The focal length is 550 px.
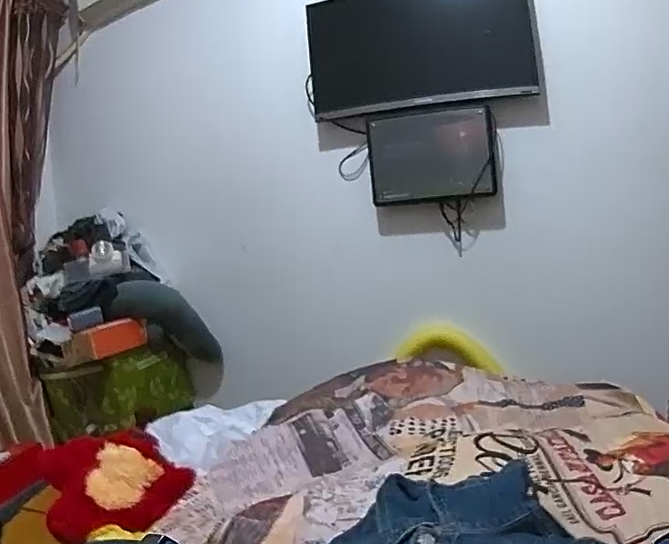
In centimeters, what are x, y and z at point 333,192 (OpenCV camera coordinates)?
(-0.7, -28.1, 192.3)

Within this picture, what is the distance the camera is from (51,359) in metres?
1.81

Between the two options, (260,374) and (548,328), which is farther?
(260,374)

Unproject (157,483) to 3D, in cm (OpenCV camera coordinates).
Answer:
(-32.4, 35.7, 88.3)

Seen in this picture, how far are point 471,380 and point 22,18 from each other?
248.2cm

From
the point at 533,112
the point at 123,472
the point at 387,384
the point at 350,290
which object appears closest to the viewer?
the point at 123,472

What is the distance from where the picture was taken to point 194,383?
2.21 meters

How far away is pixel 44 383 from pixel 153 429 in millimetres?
951

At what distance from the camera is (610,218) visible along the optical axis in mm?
1594

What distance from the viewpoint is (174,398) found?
80.99 inches

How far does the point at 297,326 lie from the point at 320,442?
110.2 cm

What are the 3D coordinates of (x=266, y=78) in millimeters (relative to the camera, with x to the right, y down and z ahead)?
(-268, -729, 1970)

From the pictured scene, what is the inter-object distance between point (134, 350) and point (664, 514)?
5.846 feet

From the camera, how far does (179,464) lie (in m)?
1.09

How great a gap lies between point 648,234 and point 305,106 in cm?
124.9

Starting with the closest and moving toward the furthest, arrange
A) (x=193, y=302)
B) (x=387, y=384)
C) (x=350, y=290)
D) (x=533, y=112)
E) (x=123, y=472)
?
(x=123, y=472), (x=387, y=384), (x=533, y=112), (x=350, y=290), (x=193, y=302)

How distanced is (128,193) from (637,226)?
6.474 ft

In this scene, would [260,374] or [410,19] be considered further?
[260,374]

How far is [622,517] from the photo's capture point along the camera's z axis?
0.53 metres

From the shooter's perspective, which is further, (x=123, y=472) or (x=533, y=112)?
(x=533, y=112)

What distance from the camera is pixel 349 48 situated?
178.2cm

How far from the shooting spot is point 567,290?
1670 millimetres

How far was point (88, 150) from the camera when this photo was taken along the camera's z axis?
2313 millimetres
